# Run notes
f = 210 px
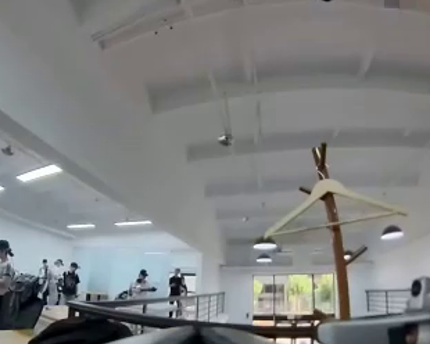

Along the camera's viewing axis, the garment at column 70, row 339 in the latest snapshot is 0.3 meters out.
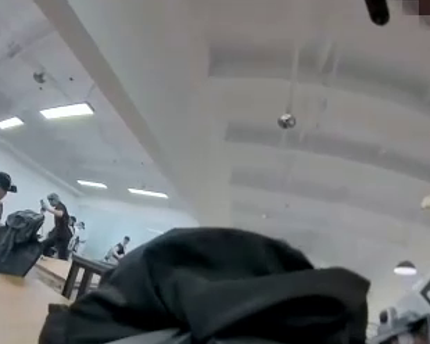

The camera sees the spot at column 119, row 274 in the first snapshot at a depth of 5.2 meters.
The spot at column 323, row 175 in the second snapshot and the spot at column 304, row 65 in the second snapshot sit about 2.5 meters from each other.
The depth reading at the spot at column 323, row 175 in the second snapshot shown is 4.3 meters.
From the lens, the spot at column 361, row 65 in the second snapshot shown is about 2.3 meters away.
